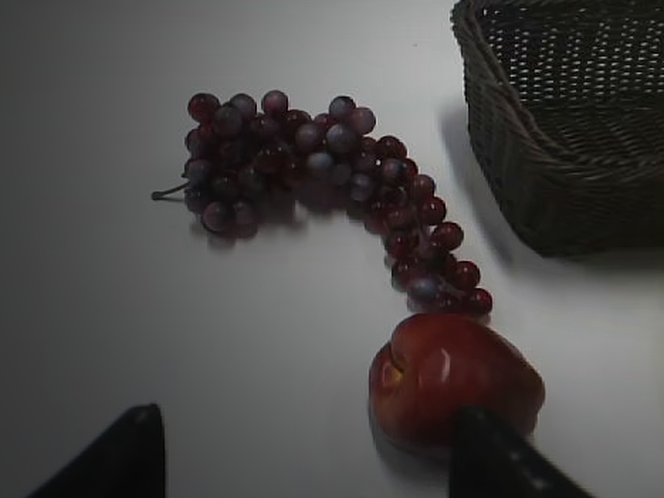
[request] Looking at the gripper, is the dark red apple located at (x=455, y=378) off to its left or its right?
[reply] right
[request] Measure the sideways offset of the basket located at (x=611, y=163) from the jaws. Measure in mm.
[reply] right by 167 millimeters
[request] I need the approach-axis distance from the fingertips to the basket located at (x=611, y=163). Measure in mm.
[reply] 275 millimeters
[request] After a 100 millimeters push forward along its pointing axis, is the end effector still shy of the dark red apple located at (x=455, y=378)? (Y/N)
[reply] Y
